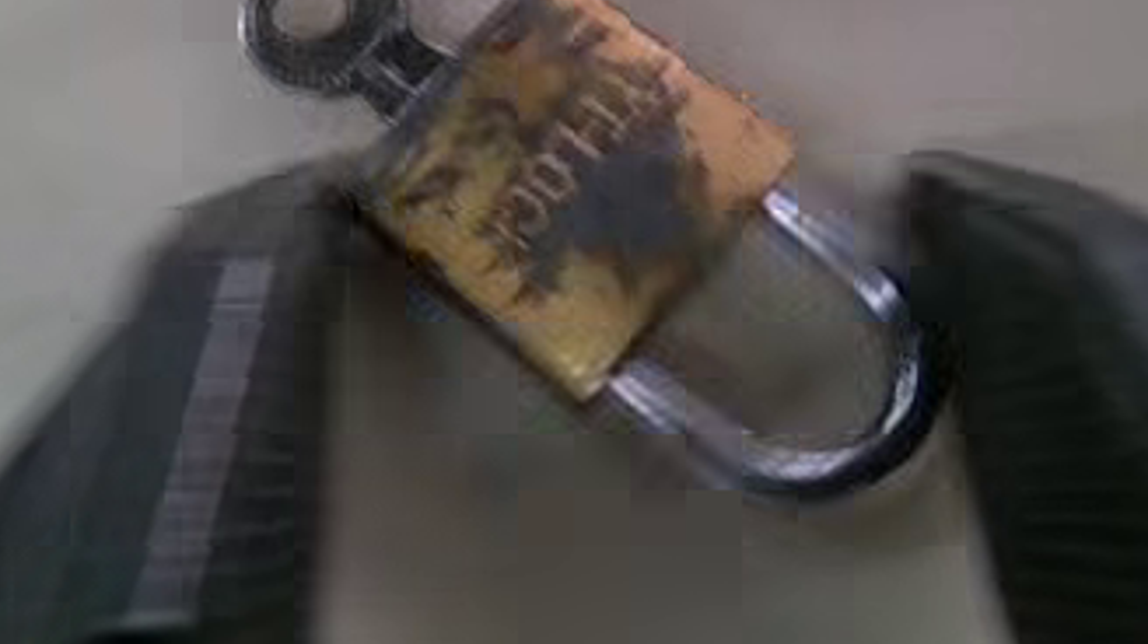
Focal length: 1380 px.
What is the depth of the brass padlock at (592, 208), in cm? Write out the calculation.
Real size ≈ 2.3 cm
Endpoints: (490, 328), (702, 81)
Size in the image = √((702 − 490)² + (328 − 81)²) = 326 px
Depth = focal length × real size / size in the image = 1380 × 2.3 / 326 = 9.7 cm
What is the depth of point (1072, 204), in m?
0.084
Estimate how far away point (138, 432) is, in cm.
6.7
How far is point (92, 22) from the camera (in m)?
0.111
